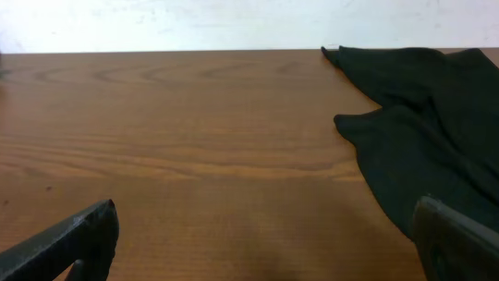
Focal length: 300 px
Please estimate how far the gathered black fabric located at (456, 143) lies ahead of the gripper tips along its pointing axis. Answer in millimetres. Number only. 224
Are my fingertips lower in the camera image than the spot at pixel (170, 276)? no
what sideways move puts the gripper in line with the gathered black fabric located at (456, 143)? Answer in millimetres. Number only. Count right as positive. 220
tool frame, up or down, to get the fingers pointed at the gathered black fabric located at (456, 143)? down
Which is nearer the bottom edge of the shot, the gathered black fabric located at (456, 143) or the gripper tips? the gripper tips
